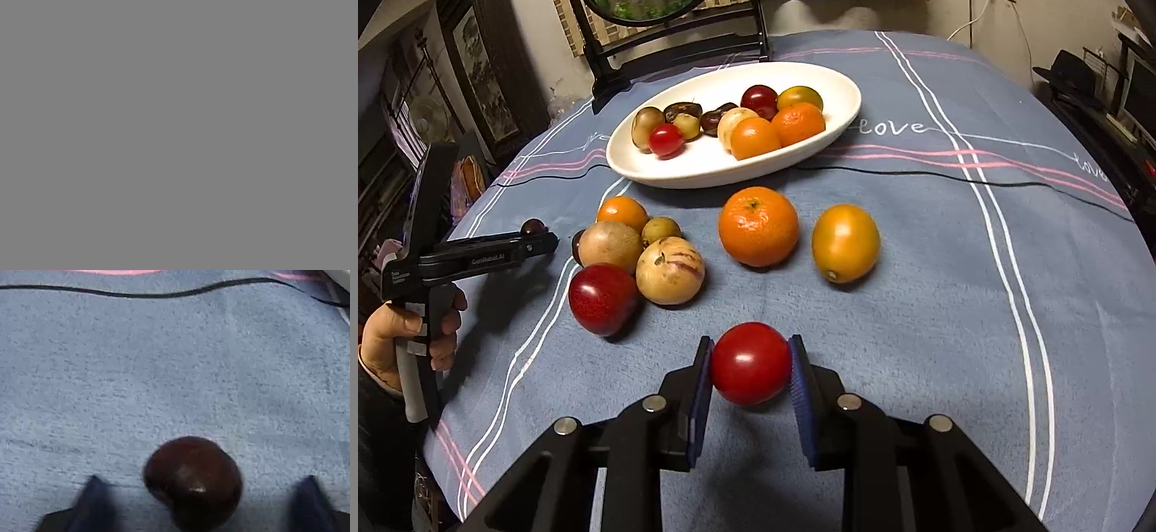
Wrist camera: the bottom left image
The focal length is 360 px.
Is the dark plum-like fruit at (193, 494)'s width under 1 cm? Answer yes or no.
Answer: no
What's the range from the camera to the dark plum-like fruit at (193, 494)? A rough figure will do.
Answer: approximately 10 cm
